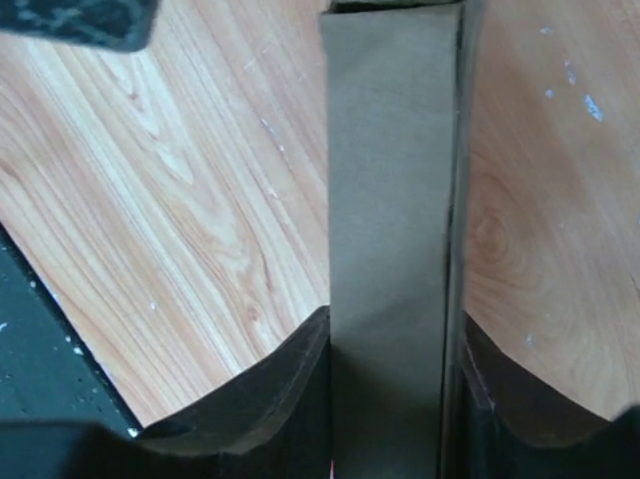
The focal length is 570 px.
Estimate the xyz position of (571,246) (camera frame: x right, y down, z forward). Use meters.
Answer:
(0.081, 0.002, 0.176)

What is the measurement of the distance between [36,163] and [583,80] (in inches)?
7.69

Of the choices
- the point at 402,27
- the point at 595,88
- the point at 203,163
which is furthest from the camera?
the point at 203,163

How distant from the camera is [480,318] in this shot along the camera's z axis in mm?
192

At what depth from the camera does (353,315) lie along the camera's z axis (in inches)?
4.28

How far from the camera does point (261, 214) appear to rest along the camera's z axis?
20.6cm

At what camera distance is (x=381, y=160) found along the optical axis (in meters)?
0.099

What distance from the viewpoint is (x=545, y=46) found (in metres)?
0.163

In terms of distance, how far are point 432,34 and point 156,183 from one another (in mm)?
148

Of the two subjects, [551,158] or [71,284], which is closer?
[551,158]

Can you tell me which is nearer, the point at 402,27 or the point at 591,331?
the point at 402,27

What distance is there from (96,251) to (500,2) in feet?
0.559

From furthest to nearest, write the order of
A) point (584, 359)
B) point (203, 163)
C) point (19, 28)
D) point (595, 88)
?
point (203, 163)
point (584, 359)
point (595, 88)
point (19, 28)

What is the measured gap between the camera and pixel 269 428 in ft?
0.238

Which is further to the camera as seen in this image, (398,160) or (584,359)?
(584,359)

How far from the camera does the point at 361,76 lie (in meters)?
0.095

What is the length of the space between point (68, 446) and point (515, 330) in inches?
6.91

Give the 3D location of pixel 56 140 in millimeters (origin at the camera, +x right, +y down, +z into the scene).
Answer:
(-95, -36, 223)

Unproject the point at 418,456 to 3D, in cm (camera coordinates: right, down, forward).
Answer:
(2.0, 4.3, 11.0)

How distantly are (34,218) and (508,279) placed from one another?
0.593ft

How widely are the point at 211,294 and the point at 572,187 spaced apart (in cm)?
13.4

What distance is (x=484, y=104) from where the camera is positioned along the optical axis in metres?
0.173

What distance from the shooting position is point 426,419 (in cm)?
10.8
